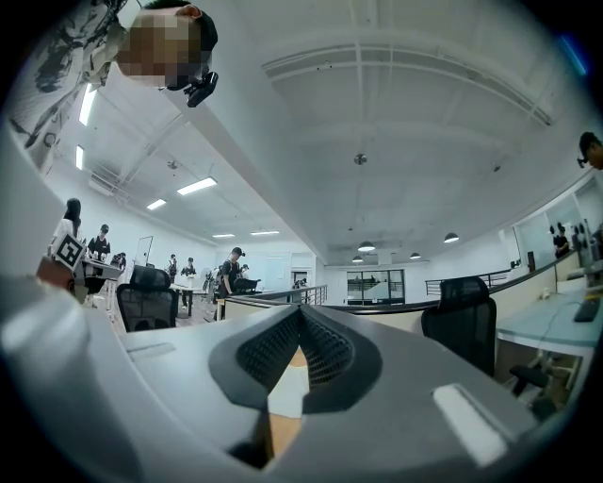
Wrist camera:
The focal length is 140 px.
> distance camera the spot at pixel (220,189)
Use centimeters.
385.3 centimeters.
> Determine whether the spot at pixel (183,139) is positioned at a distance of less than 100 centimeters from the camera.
No.
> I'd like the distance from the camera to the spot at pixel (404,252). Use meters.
5.919 meters.
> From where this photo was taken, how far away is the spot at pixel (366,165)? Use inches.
109.2 inches.
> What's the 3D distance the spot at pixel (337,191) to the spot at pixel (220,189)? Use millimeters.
3407 millimeters.
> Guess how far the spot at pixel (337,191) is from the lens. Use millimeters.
3663 millimeters.
